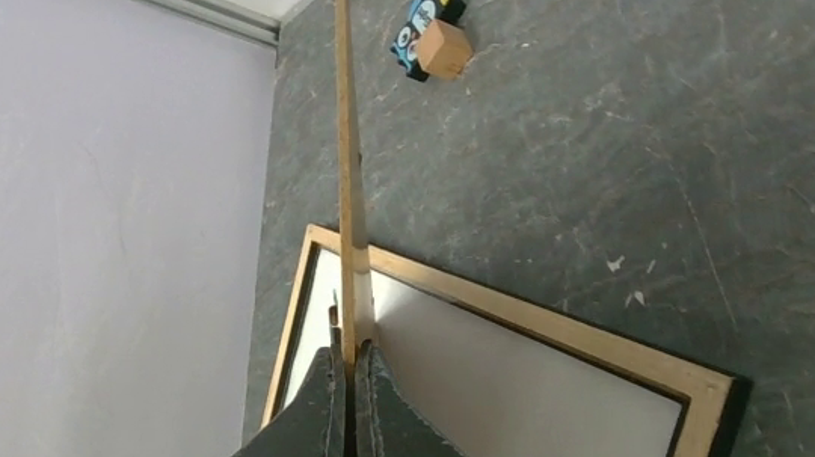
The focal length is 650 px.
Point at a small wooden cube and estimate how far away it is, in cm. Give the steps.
Location: (445, 52)
Edge pixels: (429, 73), (458, 27)
Size in pixels = sqrt((458 - 429)^2 + (73 - 27)^2) = 54 px
Physical size ≈ 4.0 cm
Distance from the camera = focal length * physical size / size in pixels = 650 * 4.0 / 54 = 48.1 cm
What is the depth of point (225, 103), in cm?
86.1
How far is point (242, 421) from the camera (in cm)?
85.1
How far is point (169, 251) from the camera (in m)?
0.81
